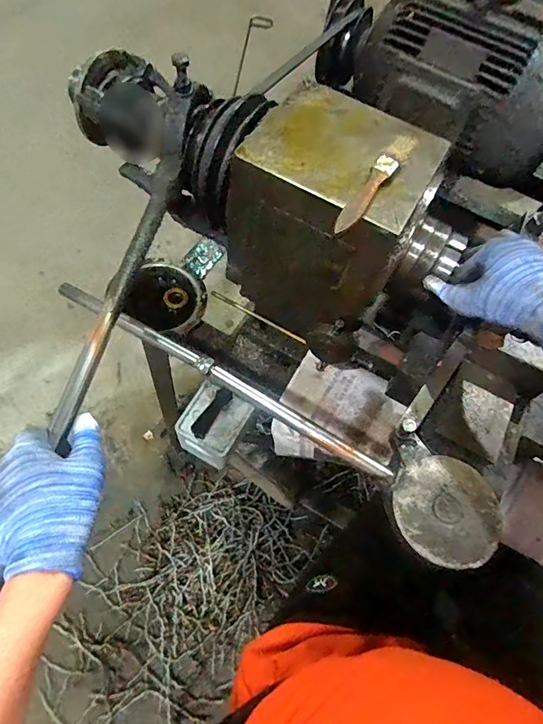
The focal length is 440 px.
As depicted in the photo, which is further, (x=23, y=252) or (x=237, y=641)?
(x=23, y=252)

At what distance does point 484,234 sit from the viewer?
0.900 metres

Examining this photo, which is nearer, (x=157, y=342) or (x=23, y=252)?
(x=157, y=342)

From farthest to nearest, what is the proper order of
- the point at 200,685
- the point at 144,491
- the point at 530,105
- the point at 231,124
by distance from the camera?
1. the point at 144,491
2. the point at 200,685
3. the point at 530,105
4. the point at 231,124

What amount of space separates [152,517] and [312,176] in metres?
1.045

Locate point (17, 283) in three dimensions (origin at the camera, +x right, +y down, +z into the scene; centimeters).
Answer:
(-89.8, -27.7, 153.9)

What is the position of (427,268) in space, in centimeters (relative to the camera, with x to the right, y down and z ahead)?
(16.1, -9.6, 45.2)

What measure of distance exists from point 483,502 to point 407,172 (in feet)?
1.045

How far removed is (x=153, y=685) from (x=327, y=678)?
34.40 inches

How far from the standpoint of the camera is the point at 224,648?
1.065 metres

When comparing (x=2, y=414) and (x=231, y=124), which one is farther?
(x=2, y=414)

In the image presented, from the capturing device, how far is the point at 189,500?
3.975 ft

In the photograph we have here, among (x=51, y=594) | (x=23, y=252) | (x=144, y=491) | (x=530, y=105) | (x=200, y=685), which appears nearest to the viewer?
(x=51, y=594)

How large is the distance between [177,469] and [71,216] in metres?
1.073

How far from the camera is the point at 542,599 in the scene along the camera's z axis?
0.575 meters

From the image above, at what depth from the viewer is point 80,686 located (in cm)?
100.4

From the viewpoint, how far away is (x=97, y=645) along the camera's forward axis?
3.429 ft

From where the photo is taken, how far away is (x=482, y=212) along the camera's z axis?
0.876m

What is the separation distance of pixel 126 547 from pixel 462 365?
101.3 centimetres

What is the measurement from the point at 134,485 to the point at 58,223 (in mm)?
1049

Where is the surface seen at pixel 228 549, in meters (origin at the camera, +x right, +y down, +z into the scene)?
(-0.110, 0.477, 1.112)

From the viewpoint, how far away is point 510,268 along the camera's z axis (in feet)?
1.245

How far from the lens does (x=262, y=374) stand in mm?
642
